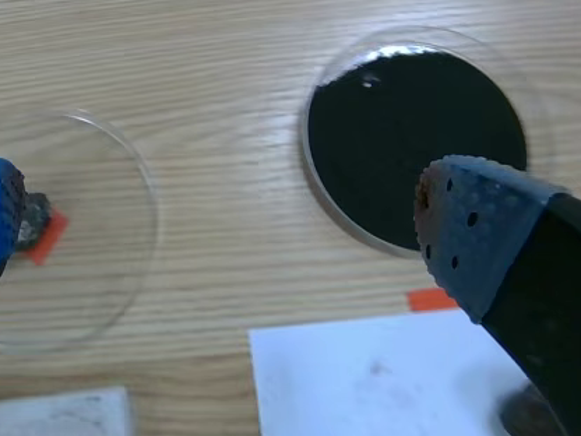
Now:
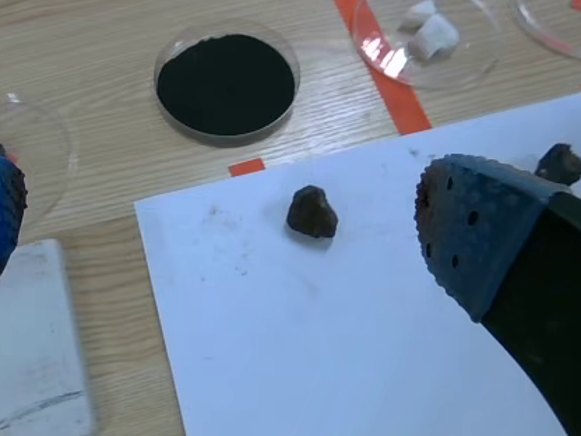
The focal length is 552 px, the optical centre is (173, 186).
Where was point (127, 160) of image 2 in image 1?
[244, 252]
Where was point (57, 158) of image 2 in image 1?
[133, 230]
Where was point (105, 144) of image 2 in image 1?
[210, 218]
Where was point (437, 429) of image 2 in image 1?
out of view
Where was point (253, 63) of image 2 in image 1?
[463, 110]
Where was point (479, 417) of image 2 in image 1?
out of view
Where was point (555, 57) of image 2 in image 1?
out of view
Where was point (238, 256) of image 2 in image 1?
out of view
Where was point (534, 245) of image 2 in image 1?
on the gripper
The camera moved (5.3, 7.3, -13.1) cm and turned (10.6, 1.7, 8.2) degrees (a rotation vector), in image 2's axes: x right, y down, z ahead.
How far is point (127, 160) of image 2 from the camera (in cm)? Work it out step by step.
Same point in image 1: (244, 252)
Lens distortion: small
With the camera's turn undone = (244, 252) rotated by (-10.6, -1.7, -8.2) degrees = (246, 348)
Shift in y = 348 - 160 = 188 px
Pixels from centre = 348 - 186 = 162 px
Depth = (focal length · move down - pixels from centre · move ahead) / shift = (552 · 7.3 - 162 · (-13.1)) / 188 = (4029.6 - (-2122.2)) / 188 = 6151.8 / 188 = 32.7 cm
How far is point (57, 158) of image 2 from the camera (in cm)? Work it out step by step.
Same point in image 1: (133, 230)
Lens distortion: small
With the camera's turn undone = (133, 230) rotated by (-10.6, -1.7, -8.2) degrees = (129, 342)
Shift in y = 342 - 158 = 184 px
Pixels from centre = 342 - 186 = 156 px
Depth = (focal length · move down - pixels from centre · move ahead) / shift = (552 · 7.3 - 156 · (-13.1)) / 184 = (4029.6 - (-2043.6)) / 184 = 6073.2 / 184 = 33.0 cm
